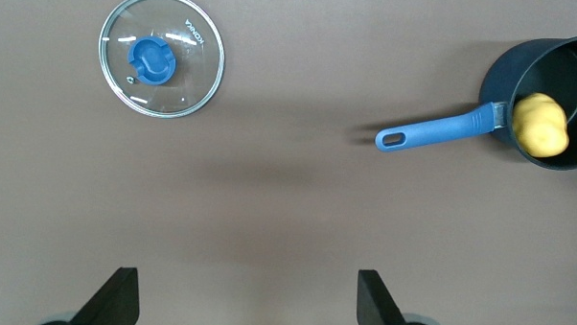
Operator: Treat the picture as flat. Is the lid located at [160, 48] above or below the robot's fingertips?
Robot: Above.
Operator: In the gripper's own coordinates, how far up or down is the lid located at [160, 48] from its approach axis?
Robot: Up by 146 mm.
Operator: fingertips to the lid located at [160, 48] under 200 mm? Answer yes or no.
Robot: No.
